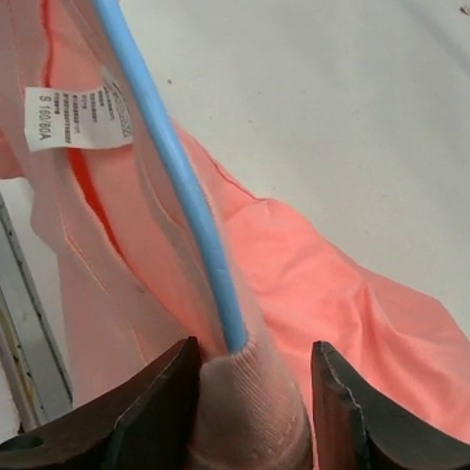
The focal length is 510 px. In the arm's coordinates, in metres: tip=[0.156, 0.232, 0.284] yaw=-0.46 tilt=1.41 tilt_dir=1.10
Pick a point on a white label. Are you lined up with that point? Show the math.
White label: pixel (88, 120)
Where the gripper would land if lowered straight down: (254, 352)
Error right in the picture ≈ -0.056 m
Error up in the picture ≈ 0.065 m
Picture right, in the arm's axes = (cos(yaw), sin(yaw)) = (cos(-0.46), sin(-0.46)) = (0.896, -0.444)
Picture up, in the arm's axes = (-sin(yaw), cos(yaw)) = (0.444, 0.896)
Move = error right * picture right + error up * picture up = -0.056 * (0.896, -0.444) + 0.065 * (0.444, 0.896) = (-0.021, 0.083) m
Target = tip + move = (0.156, 0.232) + (-0.021, 0.083) = (0.135, 0.315) m
Length of the move = sqrt((-0.021)^2 + 0.083^2) = 0.086 m
Lined up (within 0.02 m)? 0.086 >= 0.02, so no
